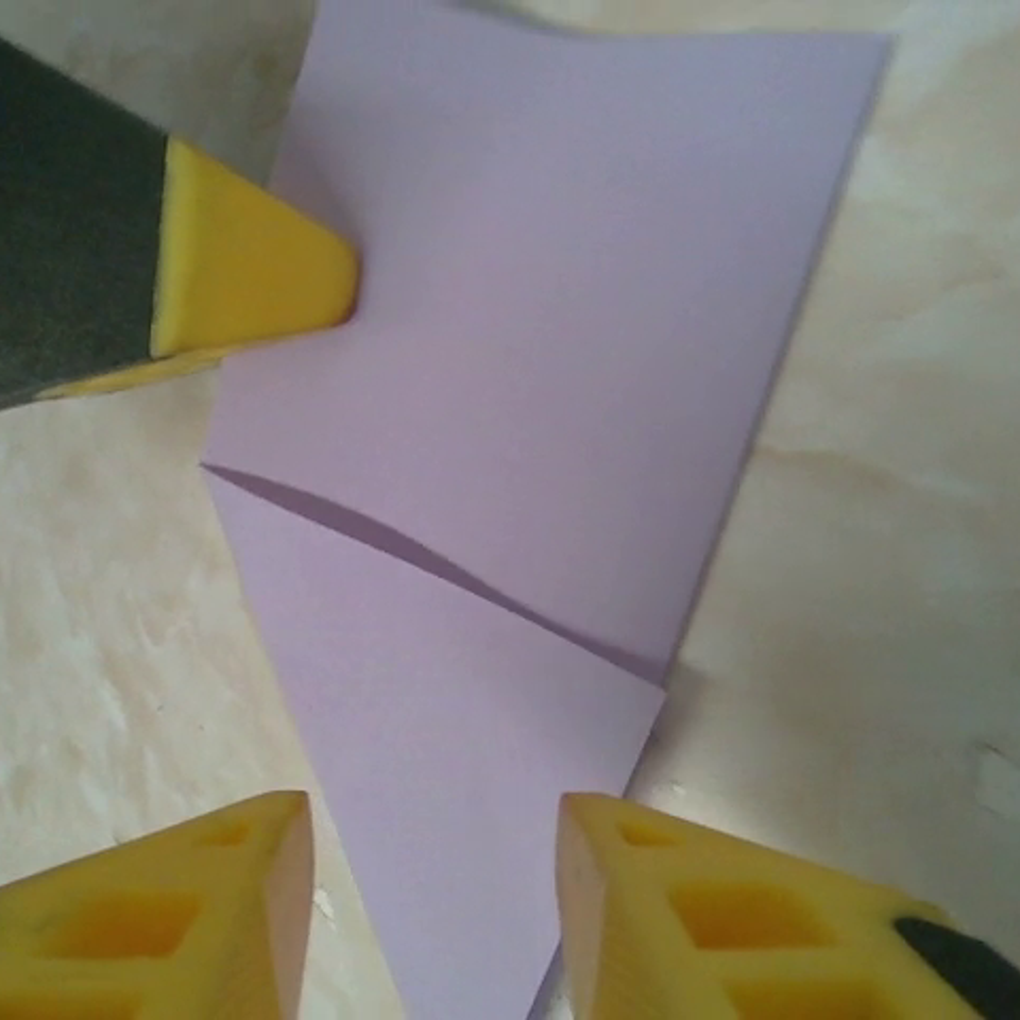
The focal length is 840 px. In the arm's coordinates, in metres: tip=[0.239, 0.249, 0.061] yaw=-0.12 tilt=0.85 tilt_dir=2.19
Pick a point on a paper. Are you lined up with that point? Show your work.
Paper: at (581, 319)
Going straight down, the gripper lands at: (633, 773)
Error right in the image ~ -0.005 m
Error up in the image ~ 0.077 m
Image right, in the arm's axes = (cos(yaw), sin(yaw)) = (cos(-0.12), sin(-0.12)) = (0.993, -0.120)
Image up, in the arm's axes = (-sin(yaw), cos(yaw)) = (0.120, 0.993)
Move = error right * image right + error up * image up = -0.005 * (0.993, -0.120) + 0.077 * (0.120, 0.993) = (0.004, 0.077) m
Target = tip + move = (0.239, 0.249) + (0.004, 0.077) = (0.243, 0.326) m
Length of the move = sqrt(0.004**2 + 0.077**2) = 0.077 m
Lined up (within 0.02 m)? 0.077 >= 0.02, so no
